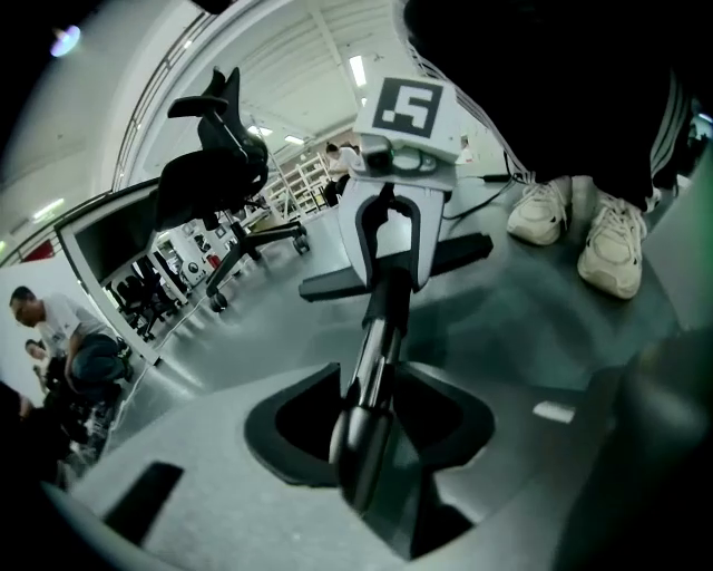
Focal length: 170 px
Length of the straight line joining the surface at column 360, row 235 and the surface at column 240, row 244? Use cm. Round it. 74 centimeters
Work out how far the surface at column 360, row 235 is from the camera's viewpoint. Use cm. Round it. 23 centimeters
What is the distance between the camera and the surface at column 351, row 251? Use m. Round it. 0.23 meters
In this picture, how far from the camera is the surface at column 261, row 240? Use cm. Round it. 68 centimeters
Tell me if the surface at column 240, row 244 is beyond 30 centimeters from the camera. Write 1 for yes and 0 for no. 1
